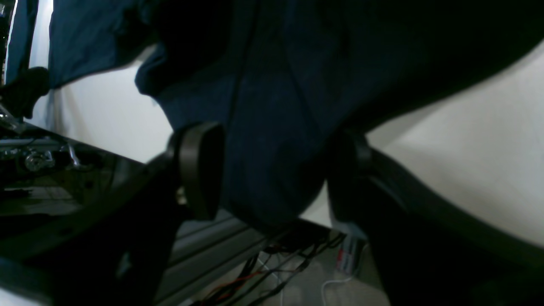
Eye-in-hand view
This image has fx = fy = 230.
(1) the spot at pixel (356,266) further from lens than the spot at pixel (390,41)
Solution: yes
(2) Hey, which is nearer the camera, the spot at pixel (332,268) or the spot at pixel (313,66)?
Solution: spot at pixel (313,66)
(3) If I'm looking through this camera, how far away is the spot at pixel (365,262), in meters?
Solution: 0.700
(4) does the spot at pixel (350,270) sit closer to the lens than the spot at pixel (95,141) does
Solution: no
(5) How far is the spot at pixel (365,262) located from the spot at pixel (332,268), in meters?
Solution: 0.114
